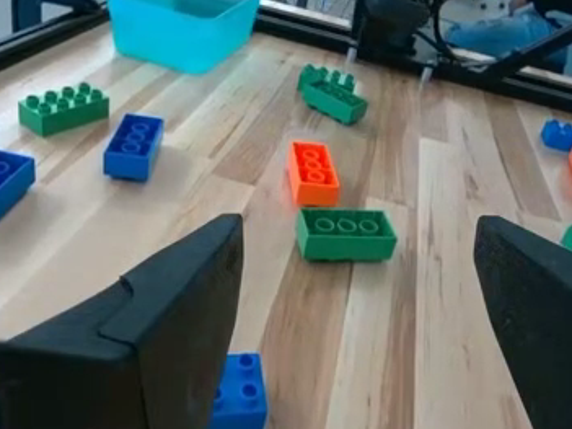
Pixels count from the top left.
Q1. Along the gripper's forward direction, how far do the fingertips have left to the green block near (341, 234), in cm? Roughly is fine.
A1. 22 cm

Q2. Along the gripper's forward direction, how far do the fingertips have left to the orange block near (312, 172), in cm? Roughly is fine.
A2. 29 cm

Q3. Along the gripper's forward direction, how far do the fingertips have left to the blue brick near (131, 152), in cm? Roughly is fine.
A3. 27 cm

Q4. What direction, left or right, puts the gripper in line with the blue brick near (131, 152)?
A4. left

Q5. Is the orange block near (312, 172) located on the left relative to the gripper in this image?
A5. yes

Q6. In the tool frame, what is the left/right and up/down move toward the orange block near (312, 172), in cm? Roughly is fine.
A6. left by 2 cm; down by 10 cm

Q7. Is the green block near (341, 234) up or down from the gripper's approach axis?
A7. down

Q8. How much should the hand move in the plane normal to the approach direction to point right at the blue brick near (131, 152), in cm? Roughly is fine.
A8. left by 15 cm; down by 8 cm

